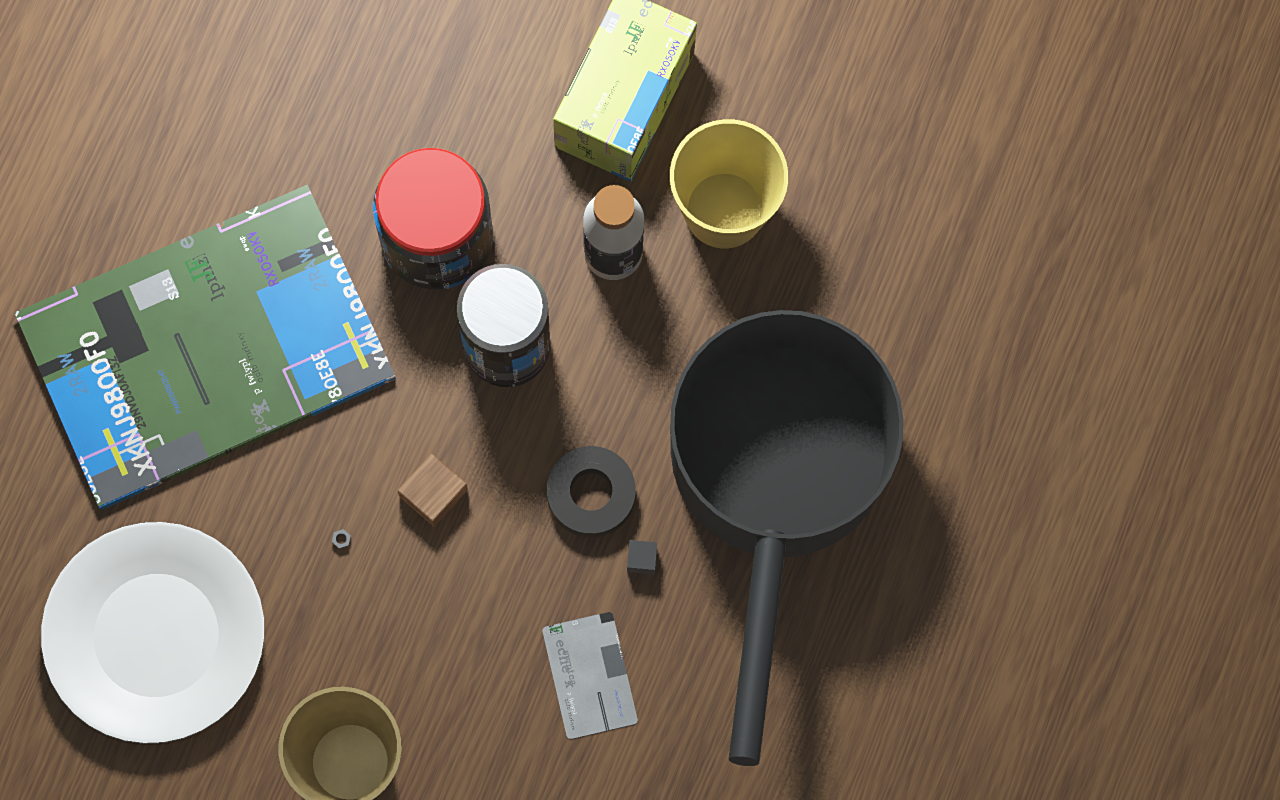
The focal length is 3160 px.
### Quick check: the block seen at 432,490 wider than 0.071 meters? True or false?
False

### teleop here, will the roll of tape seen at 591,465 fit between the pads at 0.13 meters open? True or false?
True

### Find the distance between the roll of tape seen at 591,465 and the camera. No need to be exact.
The distance between the lens and the roll of tape seen at 591,465 is 2.4 meters.

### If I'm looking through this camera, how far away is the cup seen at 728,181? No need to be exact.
The range from the camera to the cup seen at 728,181 is 2.4 meters.

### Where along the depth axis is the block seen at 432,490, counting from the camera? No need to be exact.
The z-distance from the camera to the block seen at 432,490 is 2.4 meters.

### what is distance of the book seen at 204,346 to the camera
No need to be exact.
From the lens, the book seen at 204,346 is about 2.4 meters away.

